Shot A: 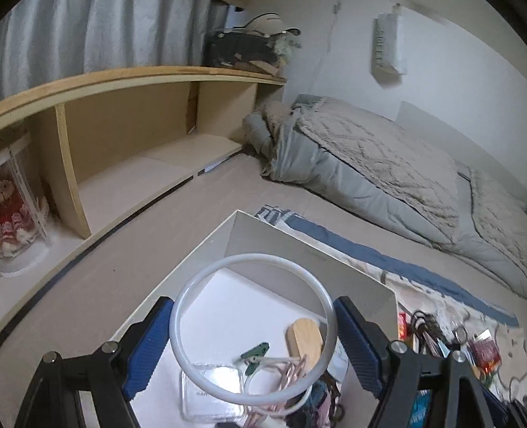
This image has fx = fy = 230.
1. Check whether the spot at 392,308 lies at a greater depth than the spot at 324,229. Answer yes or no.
No.
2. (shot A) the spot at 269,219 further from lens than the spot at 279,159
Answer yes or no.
No.
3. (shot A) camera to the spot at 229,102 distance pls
The distance from the camera to the spot at 229,102 is 32.4 inches.
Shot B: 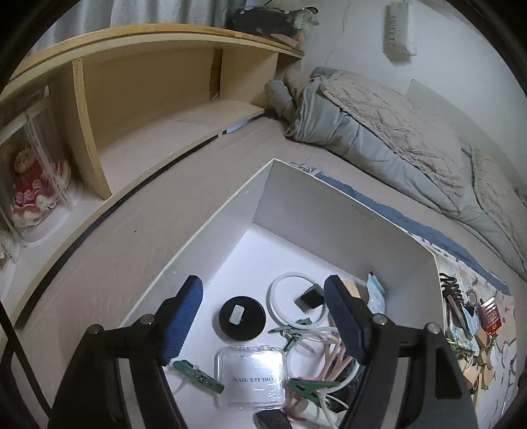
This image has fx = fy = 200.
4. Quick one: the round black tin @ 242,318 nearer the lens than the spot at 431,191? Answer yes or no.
Yes.
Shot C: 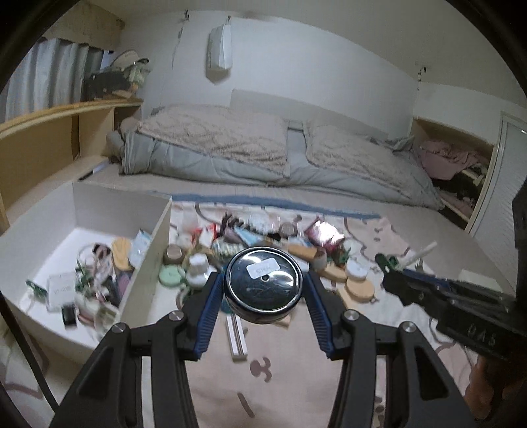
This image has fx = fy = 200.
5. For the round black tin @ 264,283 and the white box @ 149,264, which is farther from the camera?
Seen from the camera, of the round black tin @ 264,283 and the white box @ 149,264 the further one is the white box.
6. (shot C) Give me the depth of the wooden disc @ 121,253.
The wooden disc @ 121,253 is at a depth of 12.0 inches.
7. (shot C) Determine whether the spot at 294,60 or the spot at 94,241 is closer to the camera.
Looking at the spot at 294,60 and the spot at 94,241, what sits nearer the lens is the spot at 94,241.
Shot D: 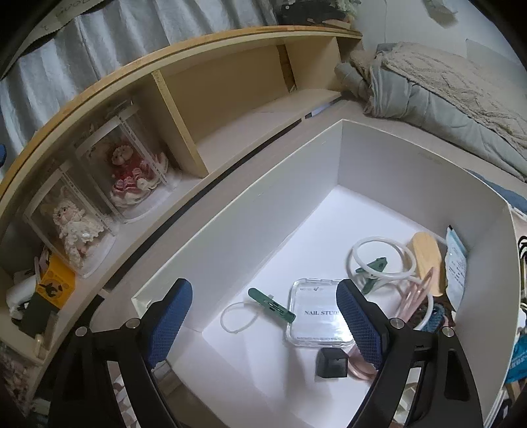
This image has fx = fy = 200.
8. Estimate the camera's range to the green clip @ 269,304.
The depth of the green clip @ 269,304 is 7.3 inches.
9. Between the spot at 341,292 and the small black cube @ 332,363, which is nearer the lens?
Comparing the small black cube @ 332,363 and the spot at 341,292, the smaller distance from the camera belongs to the spot at 341,292.
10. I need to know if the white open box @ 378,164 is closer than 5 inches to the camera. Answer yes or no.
No.
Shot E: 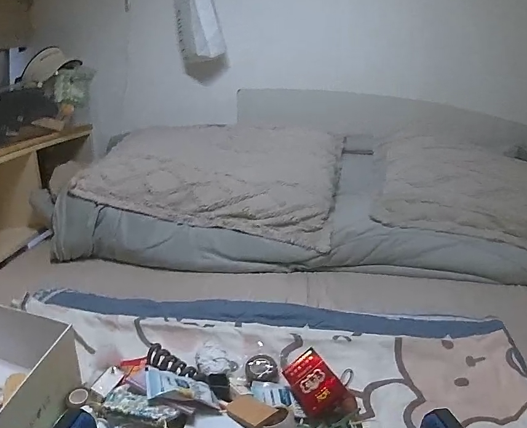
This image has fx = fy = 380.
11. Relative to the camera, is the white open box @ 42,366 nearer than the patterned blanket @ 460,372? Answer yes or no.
Yes.
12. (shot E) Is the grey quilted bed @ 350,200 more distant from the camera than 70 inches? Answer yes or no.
No.
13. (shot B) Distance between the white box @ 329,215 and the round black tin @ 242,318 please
The Euclidean distance from the white box @ 329,215 to the round black tin @ 242,318 measures 6.3 inches.
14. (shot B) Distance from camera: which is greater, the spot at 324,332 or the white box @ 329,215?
Seen from the camera, of the spot at 324,332 and the white box @ 329,215 the further one is the white box @ 329,215.
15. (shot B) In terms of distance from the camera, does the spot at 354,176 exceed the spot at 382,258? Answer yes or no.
Yes.
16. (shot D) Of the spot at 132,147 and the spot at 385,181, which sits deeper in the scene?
Of the spot at 132,147 and the spot at 385,181, the more distant from the viewpoint is the spot at 132,147.
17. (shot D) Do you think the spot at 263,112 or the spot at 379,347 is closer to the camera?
Of the spot at 263,112 and the spot at 379,347, the shallower in depth is the spot at 379,347.
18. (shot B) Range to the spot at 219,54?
The distance between the lens and the spot at 219,54 is 23.8 inches.
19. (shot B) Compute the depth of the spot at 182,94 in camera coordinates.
From where the picture was taken, the spot at 182,94 is about 22.9 inches away.
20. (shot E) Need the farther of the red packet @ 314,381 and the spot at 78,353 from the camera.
For the red packet @ 314,381 versus the spot at 78,353, the deeper object is the spot at 78,353.
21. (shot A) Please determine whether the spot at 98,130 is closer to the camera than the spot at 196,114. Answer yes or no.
Yes.
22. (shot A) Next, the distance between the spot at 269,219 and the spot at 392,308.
The direct distance between the spot at 269,219 and the spot at 392,308 works out to 13.3 inches.
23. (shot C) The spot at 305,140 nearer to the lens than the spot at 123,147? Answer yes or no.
No.
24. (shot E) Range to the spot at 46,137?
The spot at 46,137 sits 41.9 inches from the camera.
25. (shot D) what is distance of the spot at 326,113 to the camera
Seen from the camera, the spot at 326,113 lies at a depth of 22.5 inches.
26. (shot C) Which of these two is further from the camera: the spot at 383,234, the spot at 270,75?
Between the spot at 383,234 and the spot at 270,75, the more distant from the lens is the spot at 270,75.
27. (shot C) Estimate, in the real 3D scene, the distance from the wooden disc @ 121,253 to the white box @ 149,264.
The distance of the wooden disc @ 121,253 from the white box @ 149,264 is about 5.0 inches.
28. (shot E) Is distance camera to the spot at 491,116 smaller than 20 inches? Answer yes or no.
No.
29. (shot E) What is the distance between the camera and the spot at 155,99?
The z-distance from the camera to the spot at 155,99 is 50.4 inches.
